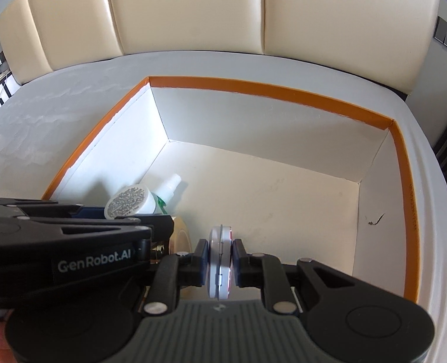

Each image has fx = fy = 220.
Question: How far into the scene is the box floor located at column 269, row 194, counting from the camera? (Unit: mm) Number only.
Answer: 262

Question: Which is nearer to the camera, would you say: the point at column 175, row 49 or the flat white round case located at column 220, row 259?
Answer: flat white round case located at column 220, row 259

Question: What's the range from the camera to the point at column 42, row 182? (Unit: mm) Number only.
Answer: 303

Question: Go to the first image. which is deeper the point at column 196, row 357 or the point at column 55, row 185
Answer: point at column 55, row 185

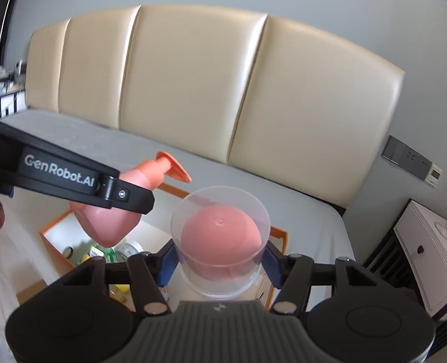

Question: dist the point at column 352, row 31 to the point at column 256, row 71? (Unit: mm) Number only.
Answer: 374

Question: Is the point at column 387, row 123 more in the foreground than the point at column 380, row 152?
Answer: Yes.

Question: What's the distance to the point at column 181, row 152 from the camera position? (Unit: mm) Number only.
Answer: 757

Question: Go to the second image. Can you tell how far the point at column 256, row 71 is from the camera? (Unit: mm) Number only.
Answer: 589

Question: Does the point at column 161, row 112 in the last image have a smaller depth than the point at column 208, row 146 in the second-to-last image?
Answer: No.

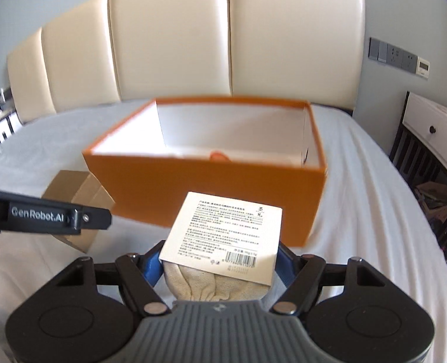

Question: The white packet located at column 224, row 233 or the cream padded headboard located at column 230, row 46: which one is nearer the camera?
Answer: white packet

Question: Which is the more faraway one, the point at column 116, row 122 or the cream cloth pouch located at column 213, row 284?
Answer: point at column 116, row 122

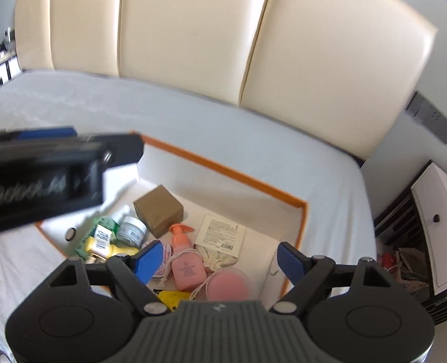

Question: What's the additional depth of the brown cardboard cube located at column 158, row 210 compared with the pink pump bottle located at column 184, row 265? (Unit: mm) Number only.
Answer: 59

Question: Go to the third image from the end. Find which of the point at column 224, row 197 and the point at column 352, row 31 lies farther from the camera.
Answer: point at column 352, row 31

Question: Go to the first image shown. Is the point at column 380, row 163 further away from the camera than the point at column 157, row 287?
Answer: Yes.

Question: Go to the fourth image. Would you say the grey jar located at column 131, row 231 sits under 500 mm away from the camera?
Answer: Yes.

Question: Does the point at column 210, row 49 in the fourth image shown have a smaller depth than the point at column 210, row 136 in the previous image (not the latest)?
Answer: No.

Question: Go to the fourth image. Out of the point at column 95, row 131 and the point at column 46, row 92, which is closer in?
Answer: point at column 95, row 131

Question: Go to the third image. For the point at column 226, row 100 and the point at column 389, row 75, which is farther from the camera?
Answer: point at column 389, row 75

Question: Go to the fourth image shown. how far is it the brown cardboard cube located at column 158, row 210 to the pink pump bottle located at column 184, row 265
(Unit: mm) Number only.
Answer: 100

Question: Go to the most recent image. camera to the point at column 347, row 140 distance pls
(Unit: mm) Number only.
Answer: 618

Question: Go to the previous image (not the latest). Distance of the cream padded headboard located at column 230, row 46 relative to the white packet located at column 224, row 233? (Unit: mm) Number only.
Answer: 740

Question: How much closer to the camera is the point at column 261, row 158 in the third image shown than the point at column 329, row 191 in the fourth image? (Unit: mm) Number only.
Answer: 85

